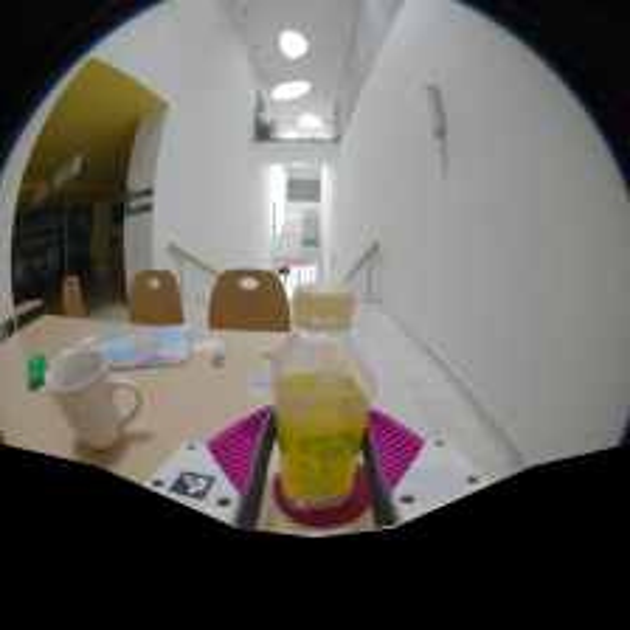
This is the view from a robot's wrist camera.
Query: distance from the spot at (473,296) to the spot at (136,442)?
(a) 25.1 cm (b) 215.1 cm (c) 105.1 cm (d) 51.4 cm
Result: (b) 215.1 cm
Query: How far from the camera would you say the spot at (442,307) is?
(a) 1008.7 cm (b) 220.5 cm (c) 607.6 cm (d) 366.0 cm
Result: (b) 220.5 cm
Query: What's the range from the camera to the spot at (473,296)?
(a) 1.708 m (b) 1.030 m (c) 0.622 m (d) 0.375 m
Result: (a) 1.708 m
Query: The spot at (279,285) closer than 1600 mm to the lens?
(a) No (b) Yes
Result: (b) Yes
